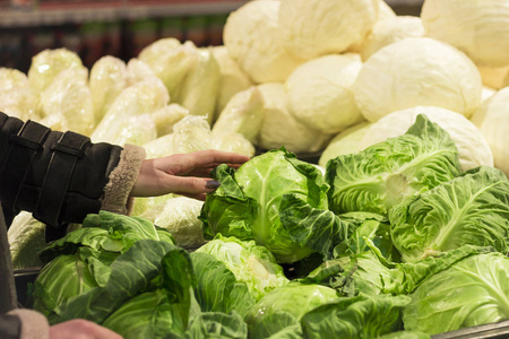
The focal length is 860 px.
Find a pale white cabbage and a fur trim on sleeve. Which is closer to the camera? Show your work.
Pale white cabbage: pixel (442, 119), depth: about 139.9 cm
Fur trim on sleeve: pixel (123, 181), depth: about 123.2 cm
Comparison: 123.2 < 139.9
Answer: fur trim on sleeve
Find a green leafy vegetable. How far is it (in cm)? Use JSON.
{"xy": [393, 170], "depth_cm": 124.6}
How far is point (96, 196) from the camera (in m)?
1.226
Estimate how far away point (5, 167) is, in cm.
120.2
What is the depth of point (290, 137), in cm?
186.2
